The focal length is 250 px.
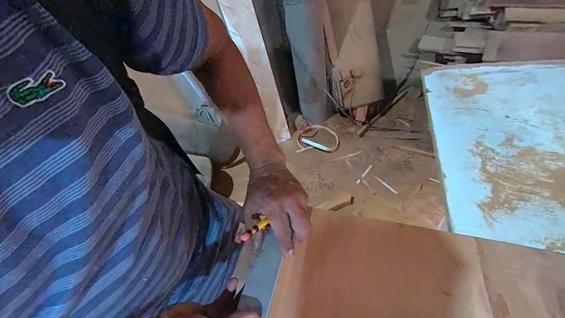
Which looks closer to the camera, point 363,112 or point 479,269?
point 479,269

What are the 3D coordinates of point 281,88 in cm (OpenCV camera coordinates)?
(-0.9, -49.9, 173.2)

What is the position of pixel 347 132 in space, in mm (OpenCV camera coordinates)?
(449, -182, 1690)

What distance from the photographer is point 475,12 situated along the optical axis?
1.244m

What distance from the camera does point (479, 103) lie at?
593 mm

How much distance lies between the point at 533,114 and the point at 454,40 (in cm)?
94.9

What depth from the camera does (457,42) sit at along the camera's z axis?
123.3 cm

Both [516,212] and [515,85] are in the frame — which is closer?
[516,212]

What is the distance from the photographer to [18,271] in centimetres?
18.2

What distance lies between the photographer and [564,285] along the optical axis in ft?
0.978

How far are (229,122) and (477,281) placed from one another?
15.50 inches

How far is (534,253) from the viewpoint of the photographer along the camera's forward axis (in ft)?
1.051

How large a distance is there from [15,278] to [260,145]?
0.923 feet

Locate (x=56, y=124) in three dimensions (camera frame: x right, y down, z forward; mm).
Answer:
(-156, -24, 170)

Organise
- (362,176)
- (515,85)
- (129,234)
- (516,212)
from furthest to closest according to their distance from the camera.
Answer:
(362,176)
(515,85)
(516,212)
(129,234)

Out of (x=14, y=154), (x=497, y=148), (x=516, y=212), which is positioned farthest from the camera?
(x=497, y=148)

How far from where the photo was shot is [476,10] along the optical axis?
122.5 centimetres

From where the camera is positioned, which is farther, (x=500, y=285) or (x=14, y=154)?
(x=500, y=285)

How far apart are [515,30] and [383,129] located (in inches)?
29.03

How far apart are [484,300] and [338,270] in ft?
0.562

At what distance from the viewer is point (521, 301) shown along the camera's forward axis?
29.2 centimetres

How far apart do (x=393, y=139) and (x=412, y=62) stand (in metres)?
0.524

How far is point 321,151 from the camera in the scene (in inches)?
62.88
